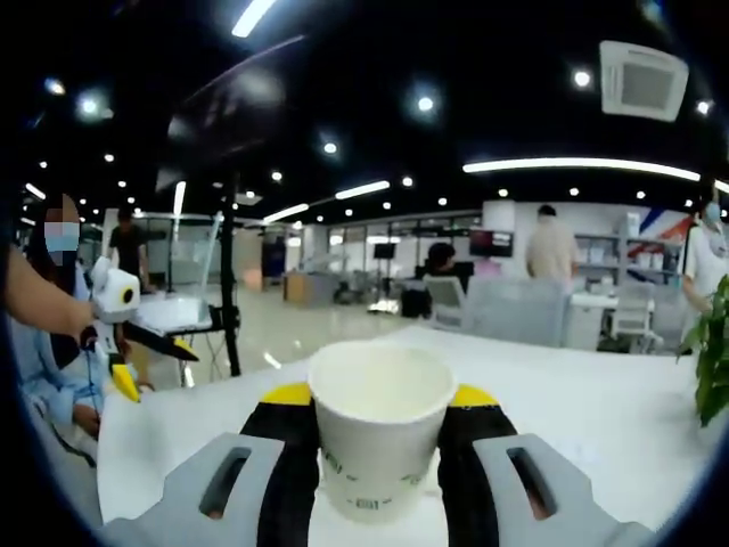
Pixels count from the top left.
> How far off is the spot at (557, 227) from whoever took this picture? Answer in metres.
I'd say 1.661m.
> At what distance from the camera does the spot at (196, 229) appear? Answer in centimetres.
470.5cm, roughly.
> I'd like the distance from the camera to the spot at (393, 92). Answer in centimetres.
About 203.4cm from the camera.
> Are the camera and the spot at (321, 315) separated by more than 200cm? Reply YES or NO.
YES
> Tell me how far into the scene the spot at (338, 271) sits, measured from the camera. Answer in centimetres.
I'd say 570.4cm.
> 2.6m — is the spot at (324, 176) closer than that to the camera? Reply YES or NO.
NO
